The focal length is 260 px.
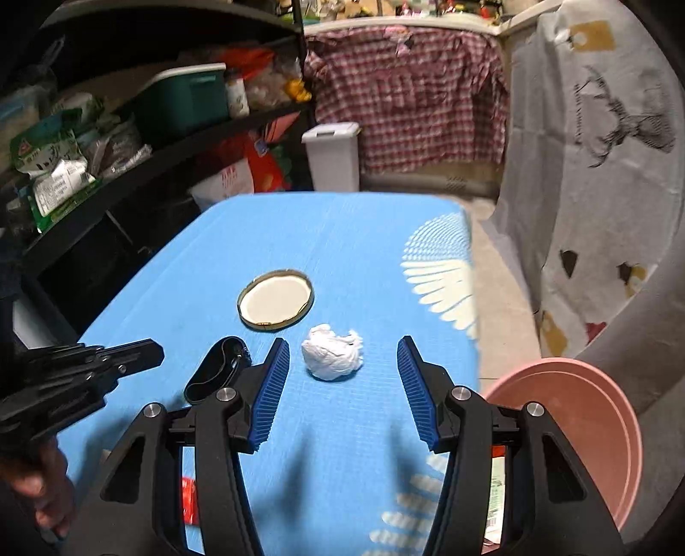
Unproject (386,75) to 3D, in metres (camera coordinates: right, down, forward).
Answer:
(0.175, -0.810, 0.794)

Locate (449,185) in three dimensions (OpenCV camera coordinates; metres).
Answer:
(0.507, -0.449, 1.114)

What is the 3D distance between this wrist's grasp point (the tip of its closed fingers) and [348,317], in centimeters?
10.4

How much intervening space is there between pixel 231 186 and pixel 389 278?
22.27 inches

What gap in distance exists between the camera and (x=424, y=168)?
1.089 m

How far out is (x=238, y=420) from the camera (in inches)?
2.66

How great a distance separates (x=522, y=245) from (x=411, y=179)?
2.086 feet

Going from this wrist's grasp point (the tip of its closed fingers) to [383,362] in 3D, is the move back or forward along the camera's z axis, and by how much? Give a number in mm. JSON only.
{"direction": "forward", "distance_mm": 65}

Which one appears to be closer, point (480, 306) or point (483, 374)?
point (483, 374)

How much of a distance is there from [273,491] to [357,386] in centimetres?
9.8

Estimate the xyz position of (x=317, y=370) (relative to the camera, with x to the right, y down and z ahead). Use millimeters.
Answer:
(-18, 66, 184)

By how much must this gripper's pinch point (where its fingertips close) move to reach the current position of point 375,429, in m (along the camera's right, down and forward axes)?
(0.021, 0.063, 0.025)

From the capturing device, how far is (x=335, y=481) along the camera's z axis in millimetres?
129

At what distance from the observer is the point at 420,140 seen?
94.5cm

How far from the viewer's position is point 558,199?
1.334ft

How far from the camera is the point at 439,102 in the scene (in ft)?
2.667

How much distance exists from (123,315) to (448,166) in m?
1.242

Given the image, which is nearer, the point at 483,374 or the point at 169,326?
the point at 169,326

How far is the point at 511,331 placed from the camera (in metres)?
0.544

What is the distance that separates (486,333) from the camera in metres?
0.554

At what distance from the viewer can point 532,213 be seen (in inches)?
23.28

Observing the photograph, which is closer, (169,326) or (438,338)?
(438,338)

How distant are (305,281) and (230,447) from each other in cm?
21.8

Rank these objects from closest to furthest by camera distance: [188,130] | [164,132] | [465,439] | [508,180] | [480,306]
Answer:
[465,439]
[164,132]
[188,130]
[480,306]
[508,180]

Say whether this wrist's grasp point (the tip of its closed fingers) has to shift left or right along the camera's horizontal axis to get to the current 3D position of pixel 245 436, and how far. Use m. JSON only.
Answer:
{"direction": "left", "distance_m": 0.029}

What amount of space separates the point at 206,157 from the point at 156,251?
0.292 meters

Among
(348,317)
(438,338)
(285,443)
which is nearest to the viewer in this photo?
(285,443)
